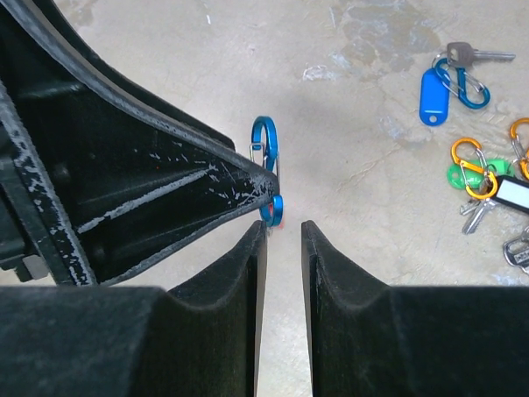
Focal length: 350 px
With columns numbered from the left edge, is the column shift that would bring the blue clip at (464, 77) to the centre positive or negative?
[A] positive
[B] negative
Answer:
[B] negative
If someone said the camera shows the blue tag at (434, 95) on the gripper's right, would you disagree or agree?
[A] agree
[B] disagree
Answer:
[A] agree
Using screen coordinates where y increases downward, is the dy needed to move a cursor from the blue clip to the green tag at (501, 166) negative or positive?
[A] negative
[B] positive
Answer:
[B] positive
